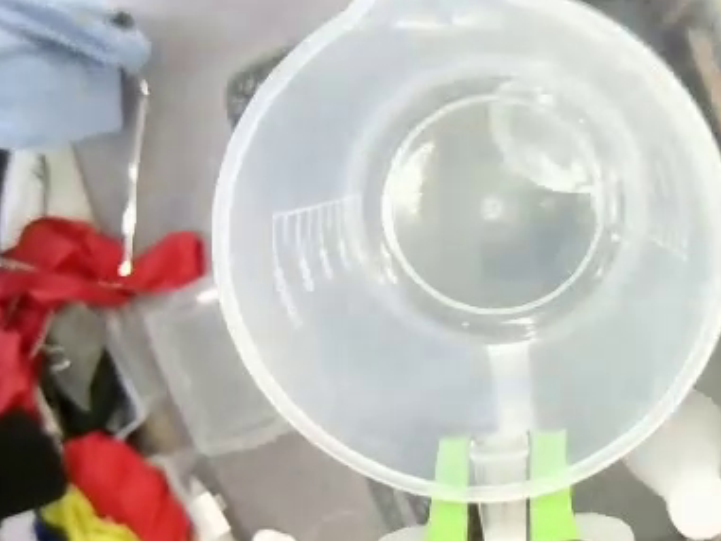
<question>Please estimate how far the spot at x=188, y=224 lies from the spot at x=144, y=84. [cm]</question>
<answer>Straight line: 36.6 cm.</answer>
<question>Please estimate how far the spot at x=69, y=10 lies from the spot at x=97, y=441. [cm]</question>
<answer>Straight line: 93.9 cm.</answer>
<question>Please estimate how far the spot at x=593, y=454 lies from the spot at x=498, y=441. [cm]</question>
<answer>Straight line: 2.6 cm.</answer>
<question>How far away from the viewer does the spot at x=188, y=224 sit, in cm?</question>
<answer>Somewhere near 159.5 cm.</answer>
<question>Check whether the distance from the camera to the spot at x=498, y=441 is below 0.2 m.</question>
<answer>Yes.</answer>
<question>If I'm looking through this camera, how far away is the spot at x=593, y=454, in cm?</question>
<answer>It's roughly 11.7 cm from the lens.</answer>
